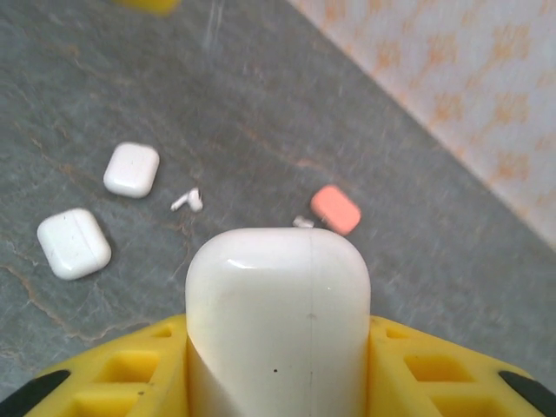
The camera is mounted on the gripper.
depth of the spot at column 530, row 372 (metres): 0.391
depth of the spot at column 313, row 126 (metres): 0.489
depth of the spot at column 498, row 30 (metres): 0.489
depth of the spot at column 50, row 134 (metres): 0.344
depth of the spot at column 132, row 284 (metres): 0.295
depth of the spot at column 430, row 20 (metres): 0.541
